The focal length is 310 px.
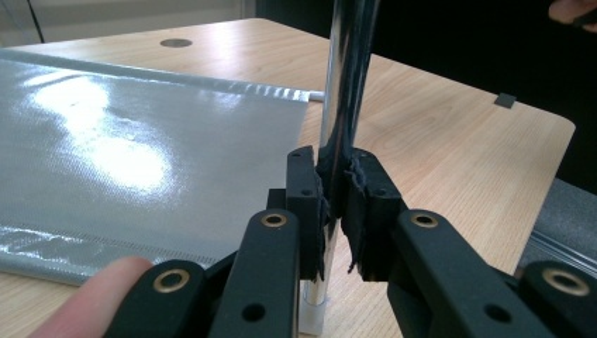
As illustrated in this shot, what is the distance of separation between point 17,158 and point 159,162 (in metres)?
0.10

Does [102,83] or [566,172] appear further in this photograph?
[566,172]

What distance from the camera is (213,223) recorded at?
197 millimetres

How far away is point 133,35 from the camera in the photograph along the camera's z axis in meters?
0.50

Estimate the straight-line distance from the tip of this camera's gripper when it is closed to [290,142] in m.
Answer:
0.17

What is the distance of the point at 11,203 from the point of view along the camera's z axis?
0.641 feet

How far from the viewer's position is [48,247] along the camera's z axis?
6.80 inches

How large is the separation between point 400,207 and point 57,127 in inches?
12.18

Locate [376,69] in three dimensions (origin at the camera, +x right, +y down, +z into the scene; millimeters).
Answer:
(120, -152, 466)

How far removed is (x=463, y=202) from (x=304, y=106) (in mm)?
187

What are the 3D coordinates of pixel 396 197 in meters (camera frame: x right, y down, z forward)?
(0.025, 0.007, 0.078)

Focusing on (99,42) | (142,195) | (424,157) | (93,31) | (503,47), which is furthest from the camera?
(93,31)

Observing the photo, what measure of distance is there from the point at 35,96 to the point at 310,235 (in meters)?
0.36

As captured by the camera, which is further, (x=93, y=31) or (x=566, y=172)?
(x=93, y=31)

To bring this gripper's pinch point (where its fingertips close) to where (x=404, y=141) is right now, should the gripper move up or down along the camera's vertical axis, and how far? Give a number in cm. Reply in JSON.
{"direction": "up", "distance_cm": 3.5}

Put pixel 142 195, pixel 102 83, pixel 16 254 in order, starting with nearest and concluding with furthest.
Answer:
pixel 16 254 → pixel 142 195 → pixel 102 83

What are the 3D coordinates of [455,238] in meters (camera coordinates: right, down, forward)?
(0.035, 0.015, 0.067)

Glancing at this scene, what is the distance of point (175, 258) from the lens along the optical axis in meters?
0.17

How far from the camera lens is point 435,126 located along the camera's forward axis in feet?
1.09

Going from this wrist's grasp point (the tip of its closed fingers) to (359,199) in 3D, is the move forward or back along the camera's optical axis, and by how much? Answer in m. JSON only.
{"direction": "back", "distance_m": 0.029}

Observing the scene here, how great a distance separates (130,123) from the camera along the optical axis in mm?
284

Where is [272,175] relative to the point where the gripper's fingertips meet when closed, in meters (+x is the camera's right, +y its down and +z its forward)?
(-0.030, -0.003, 0.127)

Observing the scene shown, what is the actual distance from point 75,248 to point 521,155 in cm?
37.2

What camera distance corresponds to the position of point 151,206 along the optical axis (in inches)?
8.05

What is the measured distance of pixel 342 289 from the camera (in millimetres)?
168

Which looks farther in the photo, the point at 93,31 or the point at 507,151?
the point at 93,31

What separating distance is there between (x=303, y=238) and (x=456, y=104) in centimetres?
37.5
